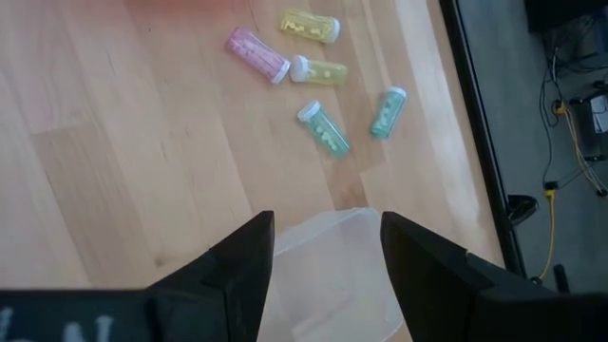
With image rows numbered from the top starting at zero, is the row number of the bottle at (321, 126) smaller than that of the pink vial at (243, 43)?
no
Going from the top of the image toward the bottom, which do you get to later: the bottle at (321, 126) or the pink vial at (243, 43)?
the bottle
